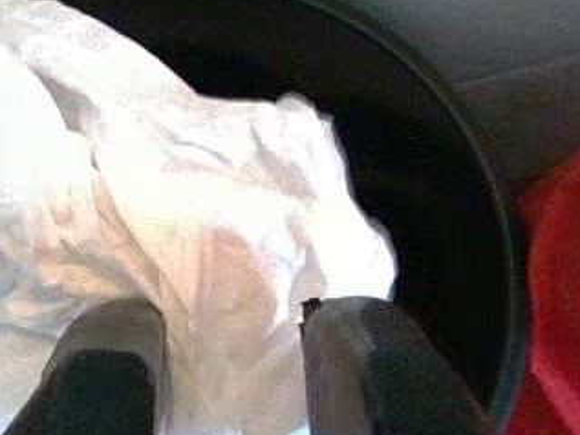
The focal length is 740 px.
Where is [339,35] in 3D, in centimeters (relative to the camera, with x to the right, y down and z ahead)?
(2.2, -8.5, 36.1)

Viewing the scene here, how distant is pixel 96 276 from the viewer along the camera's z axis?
0.11 metres

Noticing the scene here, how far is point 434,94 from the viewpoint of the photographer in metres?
0.35

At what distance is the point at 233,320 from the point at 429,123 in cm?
26.7

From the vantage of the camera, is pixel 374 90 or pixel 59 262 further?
pixel 374 90

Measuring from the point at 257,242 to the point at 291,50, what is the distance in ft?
0.91

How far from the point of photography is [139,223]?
0.11 m

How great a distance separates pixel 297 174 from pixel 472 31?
0.872 feet

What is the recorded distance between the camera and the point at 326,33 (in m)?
0.36

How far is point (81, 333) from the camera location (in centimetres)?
8.0

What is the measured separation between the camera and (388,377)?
0.240ft

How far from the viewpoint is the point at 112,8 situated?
355mm

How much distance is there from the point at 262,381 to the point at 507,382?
22.9 centimetres

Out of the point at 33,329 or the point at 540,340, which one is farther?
the point at 540,340

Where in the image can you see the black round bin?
[480, 286]

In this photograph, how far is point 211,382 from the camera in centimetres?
10.5

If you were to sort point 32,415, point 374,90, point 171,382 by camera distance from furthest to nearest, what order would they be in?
1. point 374,90
2. point 171,382
3. point 32,415

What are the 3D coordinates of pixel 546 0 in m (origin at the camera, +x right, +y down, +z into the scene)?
(0.108, -0.092, 0.339)

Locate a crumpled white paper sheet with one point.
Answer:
(112,286)
